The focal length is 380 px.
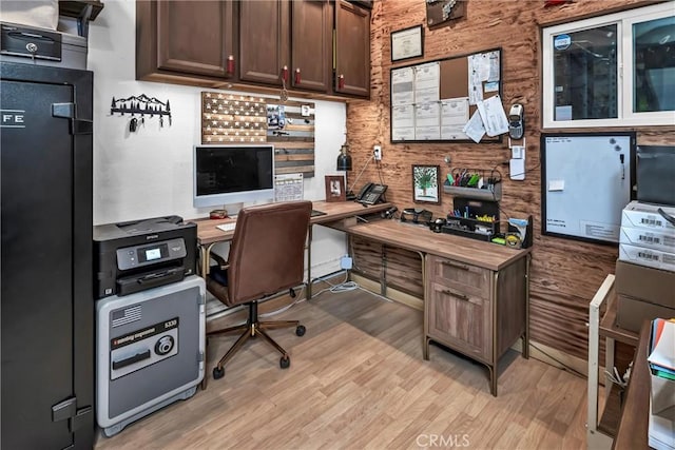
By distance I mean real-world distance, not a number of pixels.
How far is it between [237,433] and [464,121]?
2.43 meters

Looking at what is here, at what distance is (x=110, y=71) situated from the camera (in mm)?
2299

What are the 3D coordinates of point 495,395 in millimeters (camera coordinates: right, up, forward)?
(878, -951, 2127)

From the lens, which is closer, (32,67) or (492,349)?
(32,67)

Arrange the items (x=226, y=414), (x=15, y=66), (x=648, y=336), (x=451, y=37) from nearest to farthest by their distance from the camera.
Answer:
(x=648, y=336), (x=15, y=66), (x=226, y=414), (x=451, y=37)

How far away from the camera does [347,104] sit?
3691mm

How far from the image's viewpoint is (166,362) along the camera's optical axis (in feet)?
6.42

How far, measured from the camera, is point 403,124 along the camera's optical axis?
10.5 feet

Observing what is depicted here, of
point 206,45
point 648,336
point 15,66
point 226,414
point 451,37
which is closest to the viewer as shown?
point 648,336

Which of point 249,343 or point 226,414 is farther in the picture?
point 249,343

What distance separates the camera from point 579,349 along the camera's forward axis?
7.63ft

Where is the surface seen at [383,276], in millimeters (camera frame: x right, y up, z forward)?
(428, -482, 3561)

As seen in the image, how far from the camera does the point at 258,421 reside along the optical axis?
1.94 meters

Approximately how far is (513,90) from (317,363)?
2169mm

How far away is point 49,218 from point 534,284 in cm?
265

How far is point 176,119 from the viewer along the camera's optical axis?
261 centimetres

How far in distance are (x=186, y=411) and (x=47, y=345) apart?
0.76 meters

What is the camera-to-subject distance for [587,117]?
2209 millimetres

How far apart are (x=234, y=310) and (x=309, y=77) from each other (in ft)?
6.38

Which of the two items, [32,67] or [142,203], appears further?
[142,203]

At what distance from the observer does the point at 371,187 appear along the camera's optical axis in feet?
11.3

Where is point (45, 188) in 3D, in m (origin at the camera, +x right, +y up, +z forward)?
(-1.15, 0.15, 1.51)

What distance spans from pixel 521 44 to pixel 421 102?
0.82 meters
